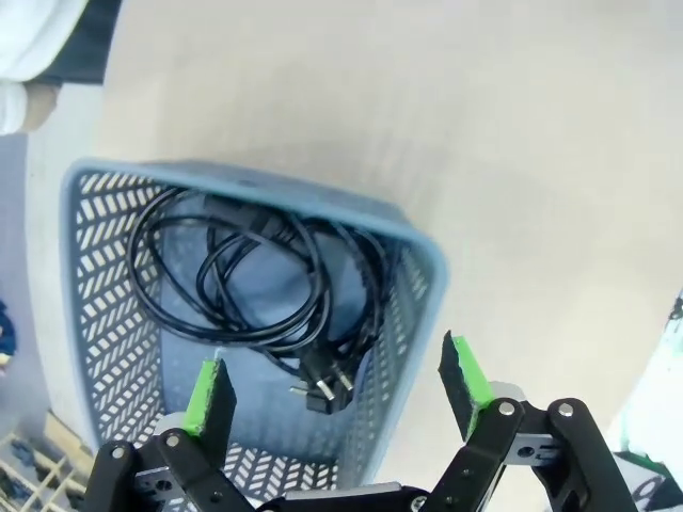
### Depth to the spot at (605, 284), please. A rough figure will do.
30 centimetres

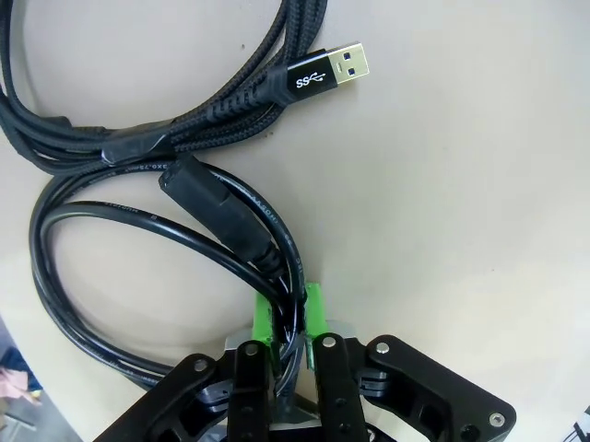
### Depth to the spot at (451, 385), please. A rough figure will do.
8 centimetres

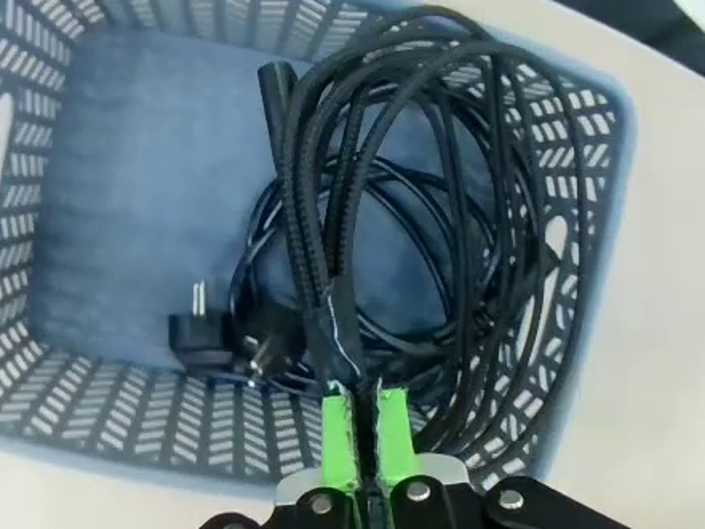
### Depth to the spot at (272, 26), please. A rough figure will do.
28 centimetres

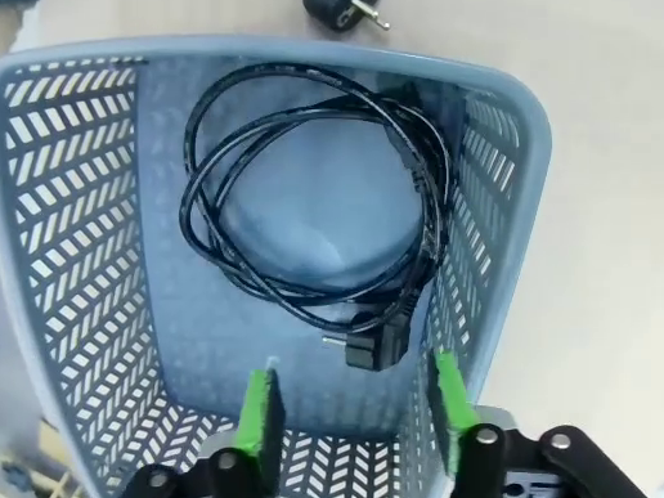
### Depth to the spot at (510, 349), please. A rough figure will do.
31 centimetres

